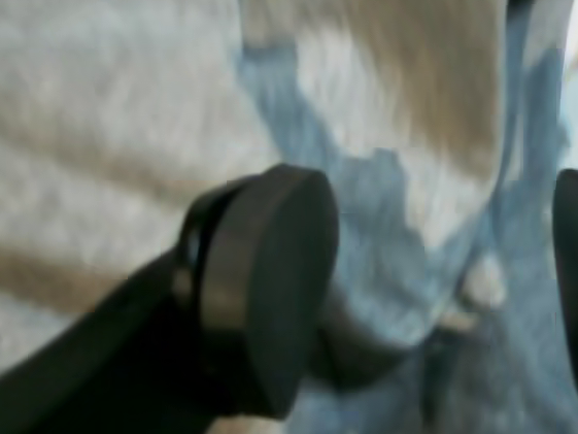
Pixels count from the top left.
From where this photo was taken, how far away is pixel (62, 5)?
8.0 inches

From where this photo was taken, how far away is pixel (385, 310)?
6.6 inches

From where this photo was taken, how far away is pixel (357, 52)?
6.8 inches

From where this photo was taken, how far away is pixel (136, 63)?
7.6 inches

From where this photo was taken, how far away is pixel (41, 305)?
8.1 inches

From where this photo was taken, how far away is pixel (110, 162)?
7.6 inches

